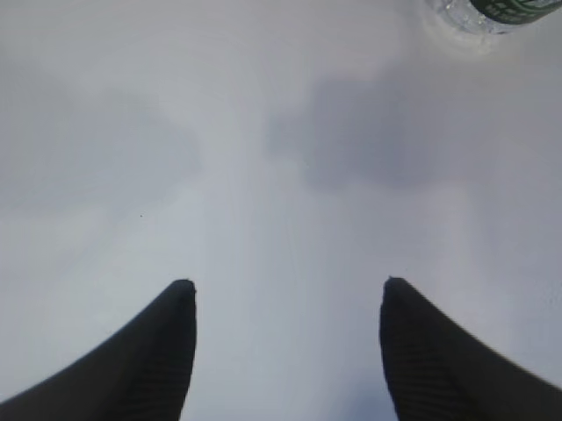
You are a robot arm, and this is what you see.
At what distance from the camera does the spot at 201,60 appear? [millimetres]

243

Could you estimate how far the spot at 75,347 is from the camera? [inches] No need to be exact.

10

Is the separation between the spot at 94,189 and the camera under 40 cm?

Yes.

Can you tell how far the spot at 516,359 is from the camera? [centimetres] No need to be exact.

27

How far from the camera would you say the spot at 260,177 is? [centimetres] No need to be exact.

25

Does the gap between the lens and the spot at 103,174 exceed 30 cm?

No.

